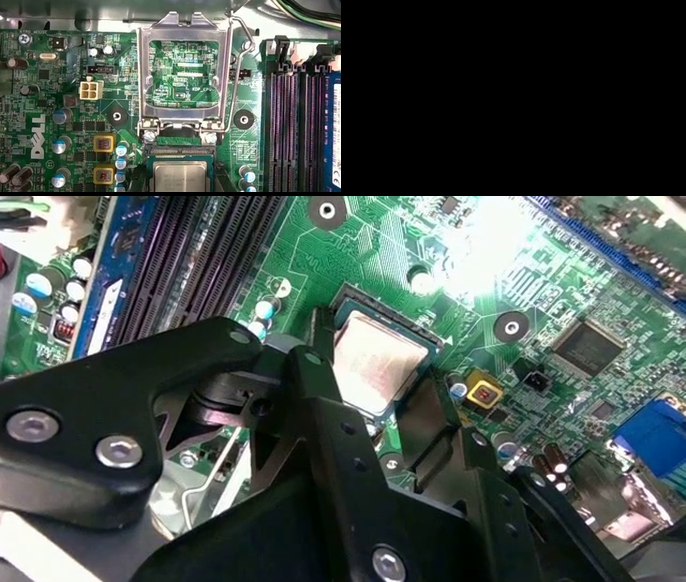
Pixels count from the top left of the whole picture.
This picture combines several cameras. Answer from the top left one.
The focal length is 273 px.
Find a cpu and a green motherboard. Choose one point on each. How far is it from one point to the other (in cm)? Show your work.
Cpu: at (181, 189), depth: about 15.0 cm
Green motherboard: at (67, 109), depth: about 16.0 cm
Offset across the image: about 7.9 cm
Depth offset = 16.0 - 15.0 = 1.0 cm
Total distance = sqrt(offset across the image^2 + depth offset^2) = sqrt(7.9^2 + 1.0^2) = 8.0 cm
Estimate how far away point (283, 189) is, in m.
0.157
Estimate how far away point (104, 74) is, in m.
0.161
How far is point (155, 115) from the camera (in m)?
0.155
